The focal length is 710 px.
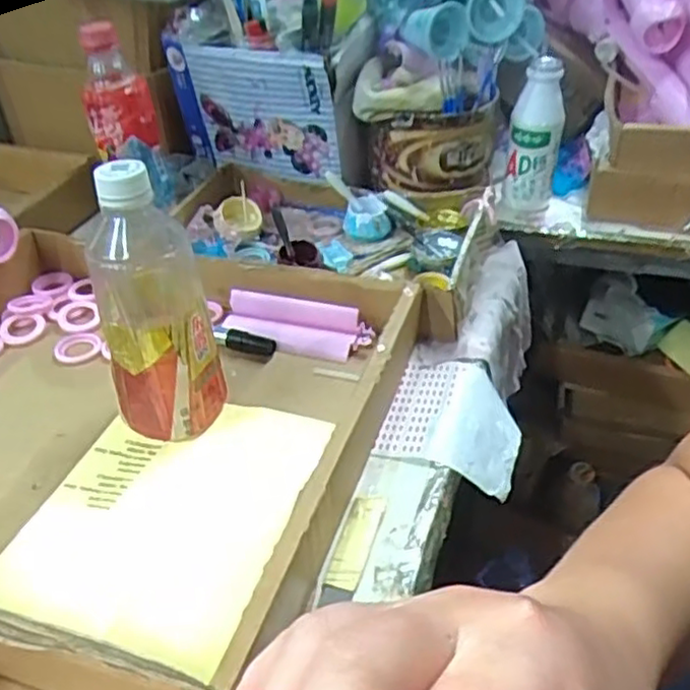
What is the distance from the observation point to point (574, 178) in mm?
807

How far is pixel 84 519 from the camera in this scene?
428 millimetres

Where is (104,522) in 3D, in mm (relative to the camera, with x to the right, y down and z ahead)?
(-148, 109, 430)

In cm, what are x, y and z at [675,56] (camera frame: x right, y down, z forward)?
(34.1, -29.8, 74.2)

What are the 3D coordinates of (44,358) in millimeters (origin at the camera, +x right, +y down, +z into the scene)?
(-245, 11, 571)

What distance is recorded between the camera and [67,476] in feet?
1.506

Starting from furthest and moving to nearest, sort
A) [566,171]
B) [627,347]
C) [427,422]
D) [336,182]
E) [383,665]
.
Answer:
[627,347], [566,171], [336,182], [427,422], [383,665]

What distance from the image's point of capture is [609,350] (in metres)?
0.962

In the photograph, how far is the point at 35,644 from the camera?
0.321 metres

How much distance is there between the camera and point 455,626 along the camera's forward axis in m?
0.171

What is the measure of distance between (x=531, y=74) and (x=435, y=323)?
28.8cm

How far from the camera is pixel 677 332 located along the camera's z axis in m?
0.943

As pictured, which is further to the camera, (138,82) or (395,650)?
(138,82)

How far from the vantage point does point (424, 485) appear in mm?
461

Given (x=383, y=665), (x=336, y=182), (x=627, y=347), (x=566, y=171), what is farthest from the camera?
(x=627, y=347)

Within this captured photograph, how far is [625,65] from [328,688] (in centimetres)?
82.5

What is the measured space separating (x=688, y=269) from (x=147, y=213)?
21.24 inches

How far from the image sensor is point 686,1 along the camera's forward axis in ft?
2.326

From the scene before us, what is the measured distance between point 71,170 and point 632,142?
571 millimetres

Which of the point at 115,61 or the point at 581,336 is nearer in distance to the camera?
the point at 115,61

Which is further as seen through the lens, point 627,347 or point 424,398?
point 627,347

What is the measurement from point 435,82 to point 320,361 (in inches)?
12.41

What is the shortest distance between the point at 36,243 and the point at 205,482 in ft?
1.062
